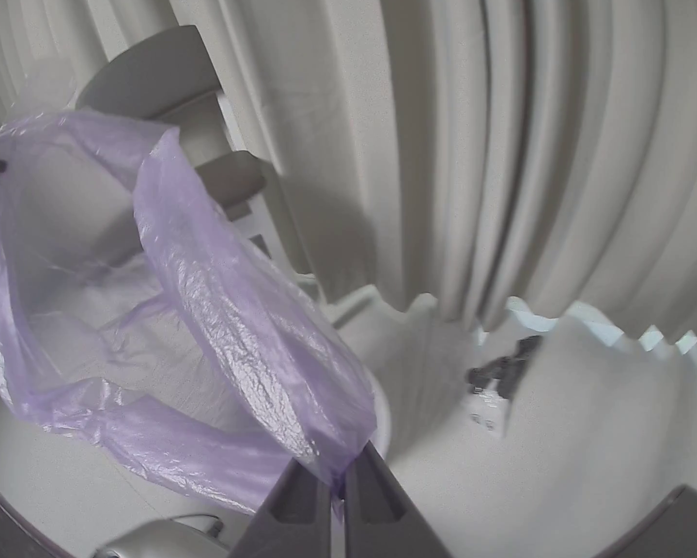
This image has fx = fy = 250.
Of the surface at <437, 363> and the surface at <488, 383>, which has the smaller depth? surface at <488, 383>
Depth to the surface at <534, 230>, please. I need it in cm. 36.9
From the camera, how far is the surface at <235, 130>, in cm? 56.6
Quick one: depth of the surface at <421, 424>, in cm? 45.6
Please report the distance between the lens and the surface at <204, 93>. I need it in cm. 48.3
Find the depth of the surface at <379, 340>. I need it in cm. 62.2
